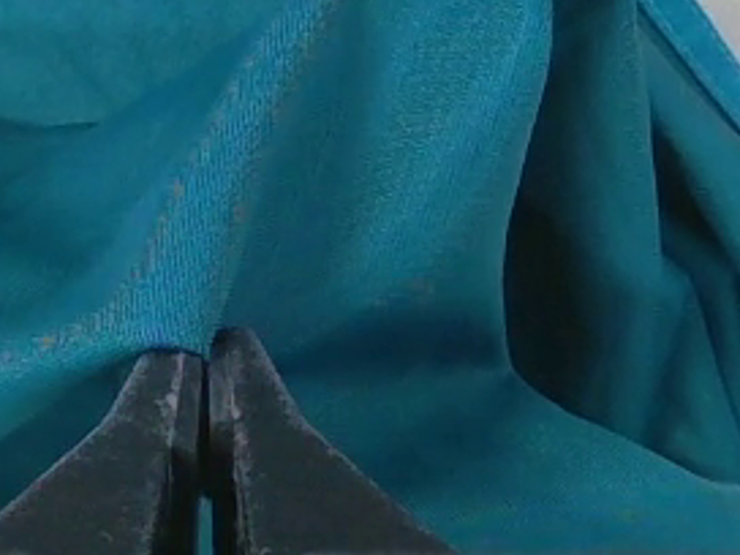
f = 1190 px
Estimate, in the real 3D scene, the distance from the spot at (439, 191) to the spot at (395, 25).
1.0 inches.
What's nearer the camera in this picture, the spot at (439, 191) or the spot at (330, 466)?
The spot at (330, 466).
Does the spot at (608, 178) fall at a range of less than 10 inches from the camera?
Yes.
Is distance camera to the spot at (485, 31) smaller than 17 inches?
Yes.
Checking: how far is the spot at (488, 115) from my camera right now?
7.2 inches.
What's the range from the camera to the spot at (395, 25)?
7.1 inches.
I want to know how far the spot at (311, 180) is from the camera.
6.8 inches.
